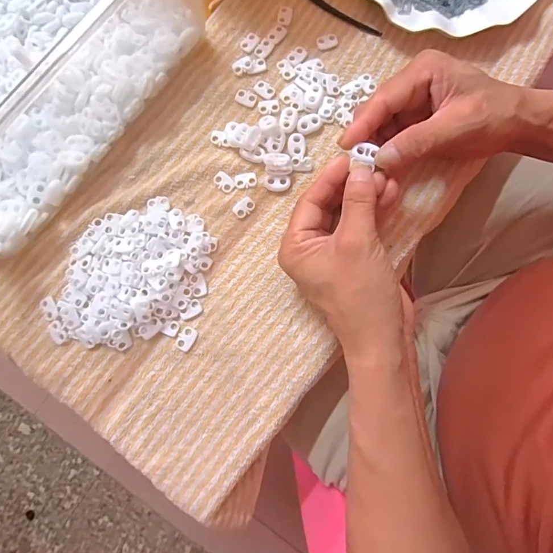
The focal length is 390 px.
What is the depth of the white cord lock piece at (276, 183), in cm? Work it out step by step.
Edge pixels: (262, 183), (291, 184)
Real size ≈ 2.4 cm
Apparent size = √((291 - 262)² + (184 - 183)²) = 29 px
Distance = focal length × real size / apparent size = 390 × 2.4 / 29 = 32.3 cm
